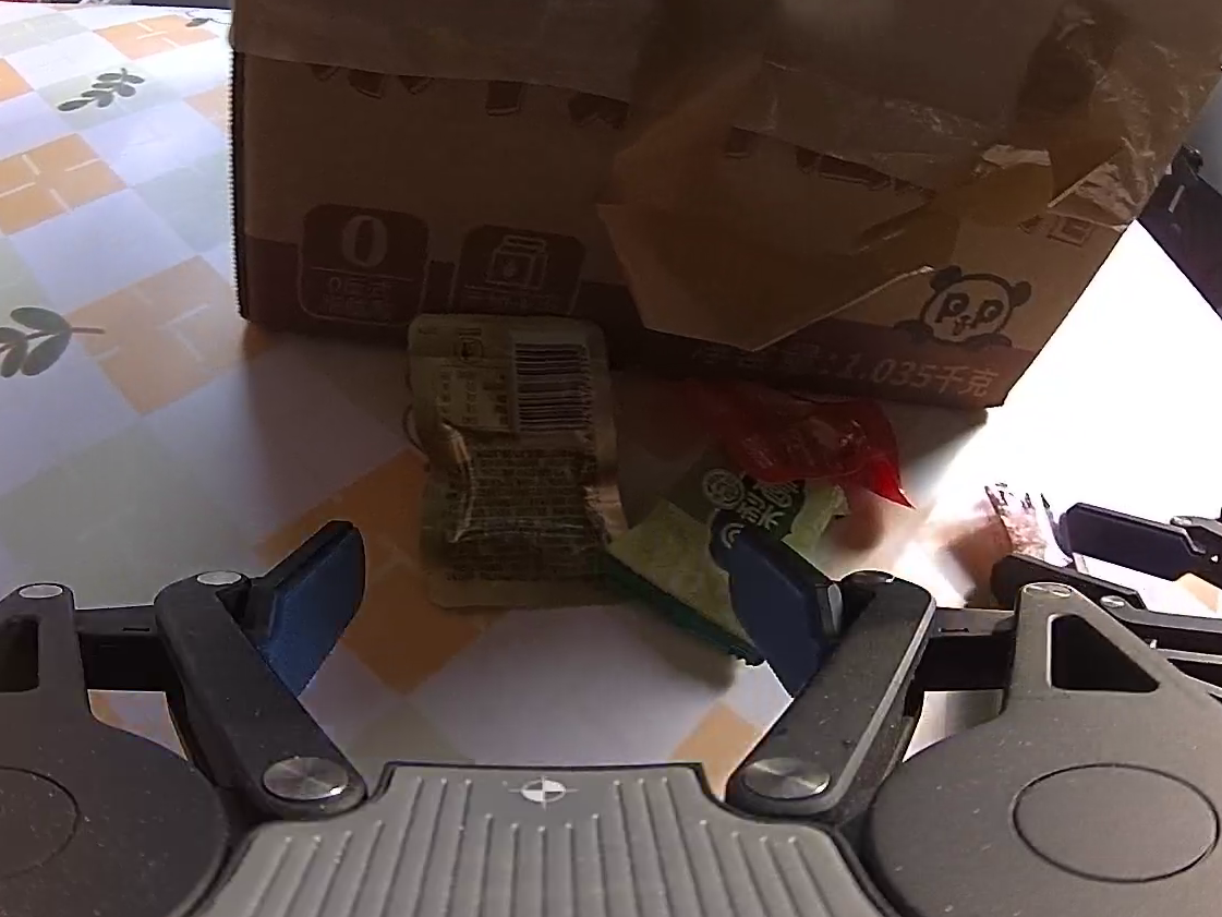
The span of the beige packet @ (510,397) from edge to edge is 2.0 inches.
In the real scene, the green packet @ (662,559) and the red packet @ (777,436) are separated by 2.1 inches, point to point.
